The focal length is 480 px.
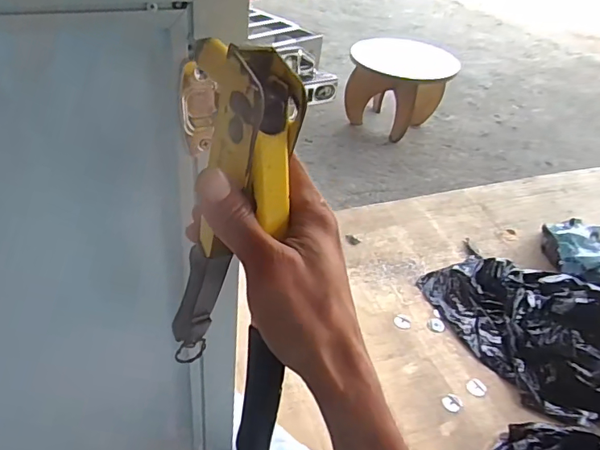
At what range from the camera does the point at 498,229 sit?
4.509 feet

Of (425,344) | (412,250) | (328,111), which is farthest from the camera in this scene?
(328,111)

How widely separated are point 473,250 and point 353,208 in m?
0.335

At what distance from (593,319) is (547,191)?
2.009ft

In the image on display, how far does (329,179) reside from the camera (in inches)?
59.15

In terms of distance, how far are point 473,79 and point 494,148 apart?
630mm

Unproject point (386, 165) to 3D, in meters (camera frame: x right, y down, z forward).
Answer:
(0.283, -0.198, 1.623)

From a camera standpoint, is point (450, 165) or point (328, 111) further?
point (328, 111)

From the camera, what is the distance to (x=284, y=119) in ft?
0.752

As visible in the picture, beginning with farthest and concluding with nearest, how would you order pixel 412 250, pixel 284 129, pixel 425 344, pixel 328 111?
1. pixel 328 111
2. pixel 412 250
3. pixel 425 344
4. pixel 284 129

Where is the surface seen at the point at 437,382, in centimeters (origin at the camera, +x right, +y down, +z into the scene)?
(27.3, 31.8, 98.1)

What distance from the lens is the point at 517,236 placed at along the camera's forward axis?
1.351 meters

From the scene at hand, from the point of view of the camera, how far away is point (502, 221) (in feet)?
4.579

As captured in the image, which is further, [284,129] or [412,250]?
[412,250]

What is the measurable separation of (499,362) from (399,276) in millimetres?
291

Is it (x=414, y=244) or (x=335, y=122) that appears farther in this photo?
(x=335, y=122)

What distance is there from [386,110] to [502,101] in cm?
57.4

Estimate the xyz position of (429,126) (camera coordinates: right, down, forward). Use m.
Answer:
(0.483, -0.372, 1.865)

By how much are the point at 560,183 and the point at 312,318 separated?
5.189 ft

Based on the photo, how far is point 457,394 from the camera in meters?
0.959

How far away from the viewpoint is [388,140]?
175.7cm

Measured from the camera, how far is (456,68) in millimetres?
1616

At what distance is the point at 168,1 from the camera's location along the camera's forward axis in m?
0.258
